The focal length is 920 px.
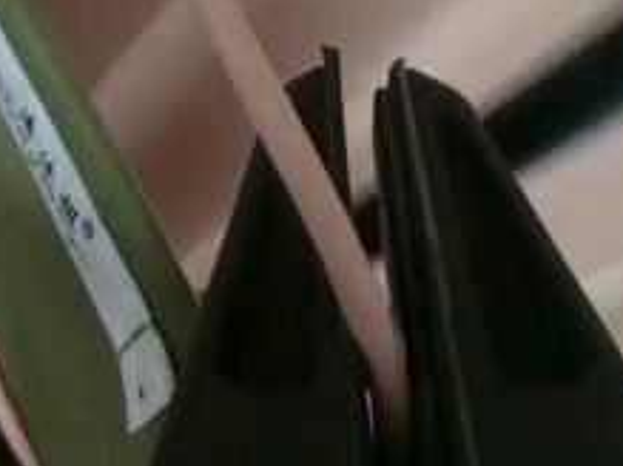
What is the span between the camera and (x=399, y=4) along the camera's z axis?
56.8 centimetres

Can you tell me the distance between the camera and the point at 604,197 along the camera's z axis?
2.772ft

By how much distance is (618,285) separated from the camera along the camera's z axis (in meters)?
1.020

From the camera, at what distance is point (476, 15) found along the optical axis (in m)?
0.571

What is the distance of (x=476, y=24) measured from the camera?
58.1cm
